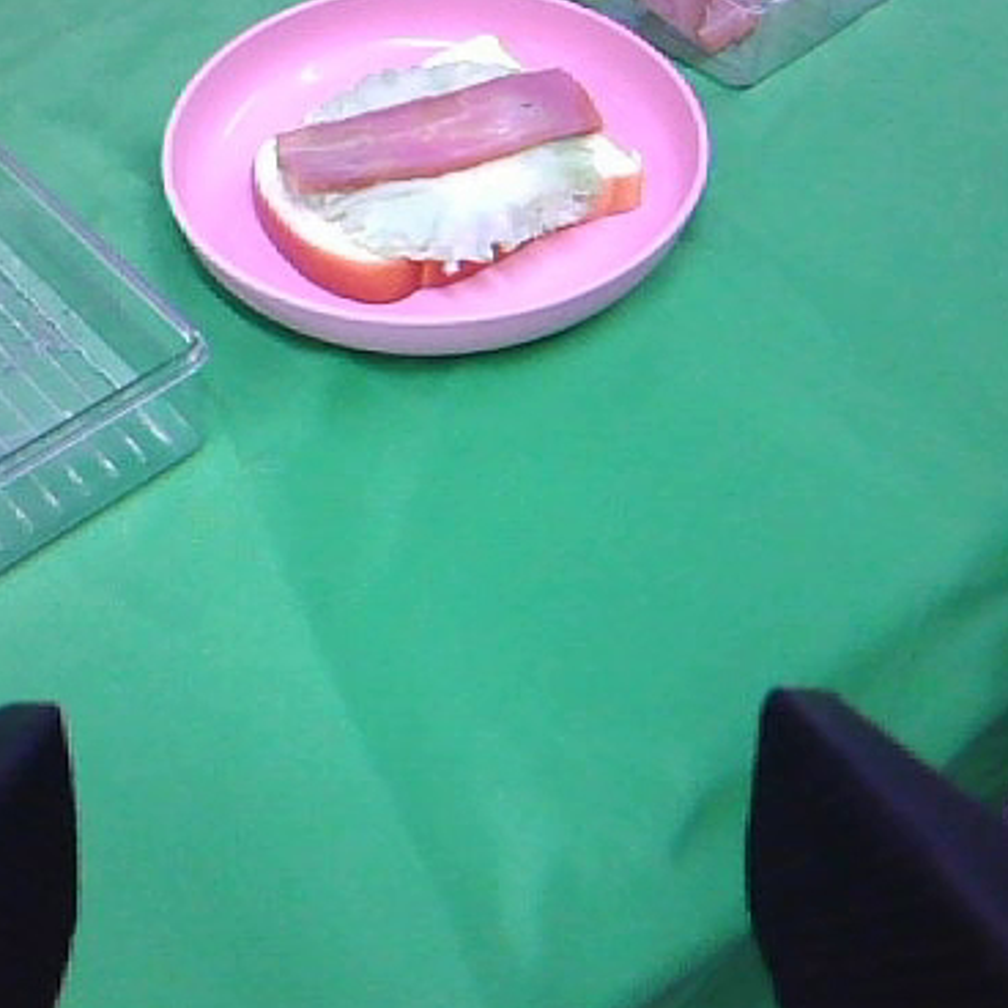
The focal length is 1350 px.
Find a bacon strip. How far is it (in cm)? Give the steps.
Pixel: (445, 132)
Edge pixels: (284, 173), (586, 95)
Span in the image = sqrt((586 - 284)**2 + (173 - 95)**2) = 312 px
Actual span ~ 12.5 cm
Distance from the camera = focal length * actual span / span in the image = 1350 * 12.5 / 312 = 54.1 cm
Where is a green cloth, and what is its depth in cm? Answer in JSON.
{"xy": [414, 666], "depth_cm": 40.7}
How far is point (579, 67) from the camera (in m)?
0.57
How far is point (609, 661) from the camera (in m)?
0.41
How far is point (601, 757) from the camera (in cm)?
38.8
